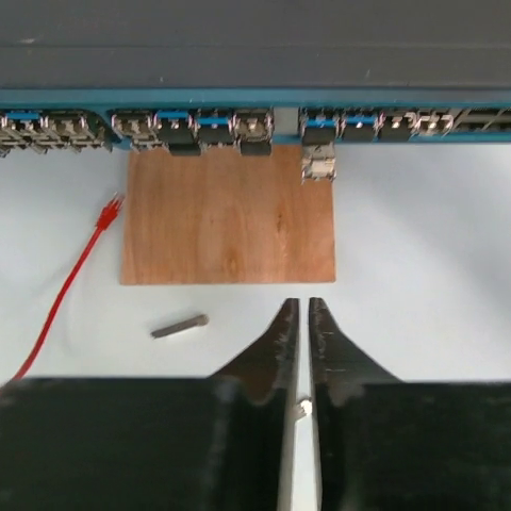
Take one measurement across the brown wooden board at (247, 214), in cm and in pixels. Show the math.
Real span ≈ 21.9 cm
Opposite edges: (126, 216), (332, 213)
Apparent span = √((332 − 126)² + (216 − 213)²) = 206 px
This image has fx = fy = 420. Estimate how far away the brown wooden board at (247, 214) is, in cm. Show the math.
Depth = focal length × real span ÷ apparent span = 420 × 21.9 ÷ 206 = 44.7 cm
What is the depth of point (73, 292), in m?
0.427
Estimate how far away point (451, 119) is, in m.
0.160
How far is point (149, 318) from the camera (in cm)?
42.9
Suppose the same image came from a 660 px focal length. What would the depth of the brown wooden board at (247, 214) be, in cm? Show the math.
Depth = focal length × real span ÷ apparent span = 660 × 21.9 ÷ 206 = 70.2 cm
